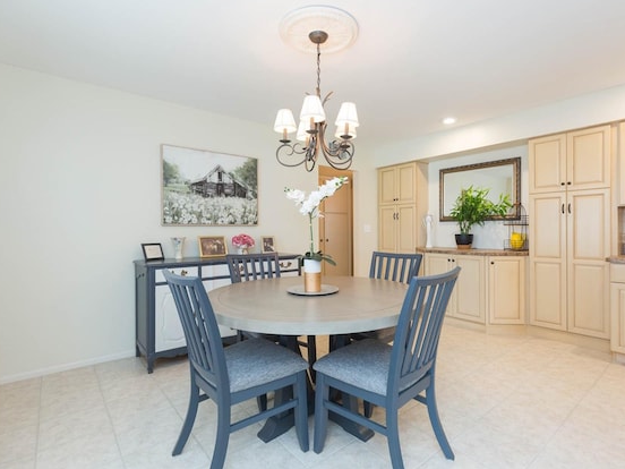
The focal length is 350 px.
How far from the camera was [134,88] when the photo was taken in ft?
9.96

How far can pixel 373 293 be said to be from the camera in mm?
2010

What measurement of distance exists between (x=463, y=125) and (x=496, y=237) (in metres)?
1.41

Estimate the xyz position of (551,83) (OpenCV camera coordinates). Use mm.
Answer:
(2021, -1274, 2863)

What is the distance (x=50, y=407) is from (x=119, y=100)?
7.98 ft

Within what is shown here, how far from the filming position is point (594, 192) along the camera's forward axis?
3146 millimetres

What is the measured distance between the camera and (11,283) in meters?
2.67

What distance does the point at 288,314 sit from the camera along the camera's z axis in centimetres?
158

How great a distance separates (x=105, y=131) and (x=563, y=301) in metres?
4.54

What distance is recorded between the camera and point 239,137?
12.6ft

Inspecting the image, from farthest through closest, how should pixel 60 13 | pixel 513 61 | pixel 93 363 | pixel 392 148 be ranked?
pixel 392 148 → pixel 93 363 → pixel 513 61 → pixel 60 13

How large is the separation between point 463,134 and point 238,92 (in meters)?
2.65

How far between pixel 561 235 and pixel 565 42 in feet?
6.14

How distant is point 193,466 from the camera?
167 cm

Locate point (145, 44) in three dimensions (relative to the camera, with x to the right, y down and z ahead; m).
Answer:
(-1.10, -1.25, 2.31)

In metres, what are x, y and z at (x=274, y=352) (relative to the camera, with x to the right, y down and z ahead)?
(-0.20, 0.62, 1.82)

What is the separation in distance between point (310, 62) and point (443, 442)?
2.49m

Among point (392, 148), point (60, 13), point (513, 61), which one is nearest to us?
point (60, 13)

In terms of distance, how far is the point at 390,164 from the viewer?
4.95 metres

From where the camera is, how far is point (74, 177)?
2891 millimetres

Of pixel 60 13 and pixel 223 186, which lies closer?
pixel 60 13

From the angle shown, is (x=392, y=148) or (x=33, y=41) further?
(x=392, y=148)
